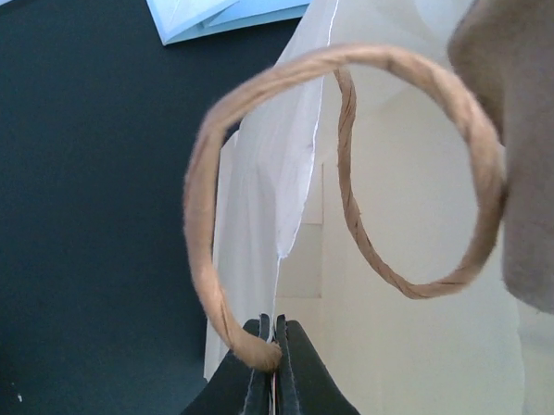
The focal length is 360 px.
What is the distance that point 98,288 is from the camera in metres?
0.349

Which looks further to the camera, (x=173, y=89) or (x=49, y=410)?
(x=173, y=89)

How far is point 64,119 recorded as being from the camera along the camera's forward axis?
1.334 ft

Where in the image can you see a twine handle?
(205, 229)

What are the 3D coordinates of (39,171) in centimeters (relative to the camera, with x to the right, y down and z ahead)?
(-25.4, -3.8, 38.2)

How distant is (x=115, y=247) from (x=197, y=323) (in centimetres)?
11.4

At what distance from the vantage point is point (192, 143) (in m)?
0.417

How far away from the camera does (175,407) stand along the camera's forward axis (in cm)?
32.3

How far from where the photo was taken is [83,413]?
0.311 meters

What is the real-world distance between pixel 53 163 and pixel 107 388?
23.9cm

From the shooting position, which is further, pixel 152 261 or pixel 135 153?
pixel 135 153

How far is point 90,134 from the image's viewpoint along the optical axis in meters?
0.404

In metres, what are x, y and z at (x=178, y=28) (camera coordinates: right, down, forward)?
(-0.123, -0.223, 0.450)

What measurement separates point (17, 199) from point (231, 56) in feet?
0.977

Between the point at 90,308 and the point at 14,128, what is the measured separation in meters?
0.222

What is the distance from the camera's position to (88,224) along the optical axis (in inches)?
14.53

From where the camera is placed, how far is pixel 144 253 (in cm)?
36.7

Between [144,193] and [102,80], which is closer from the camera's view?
[144,193]
